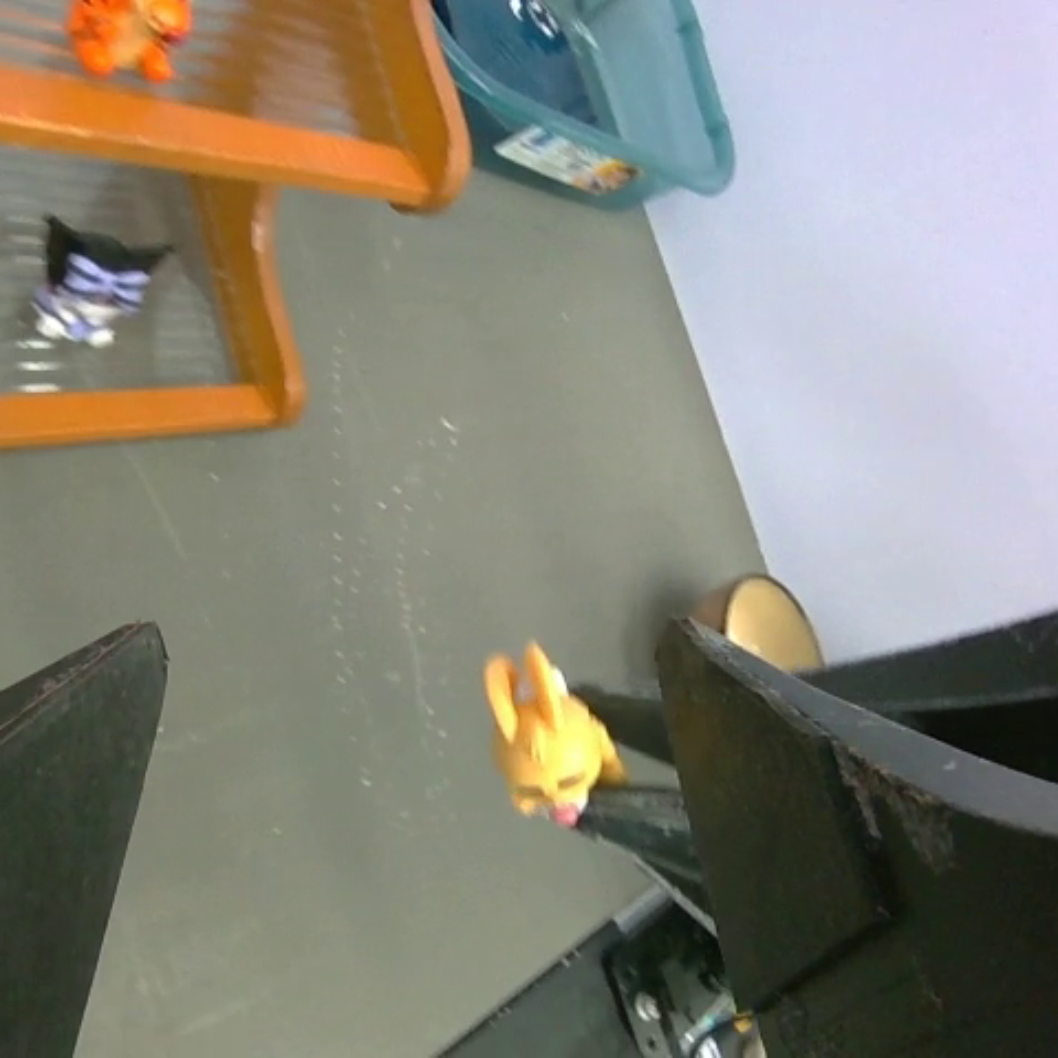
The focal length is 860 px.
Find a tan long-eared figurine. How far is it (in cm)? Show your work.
Pixel: (554, 750)
Endpoints: (486, 674), (586, 800)
Apparent size = √((586 − 486)² + (800 − 674)²) = 161 px
Real size ≈ 3.6 cm
Depth = focal length × real size ÷ apparent size = 860 × 3.6 ÷ 161 = 19.2 cm
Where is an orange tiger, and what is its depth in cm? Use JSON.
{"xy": [117, 34], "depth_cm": 24.0}
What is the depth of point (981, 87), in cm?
61.3
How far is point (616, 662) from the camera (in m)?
0.572
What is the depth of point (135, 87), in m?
0.257
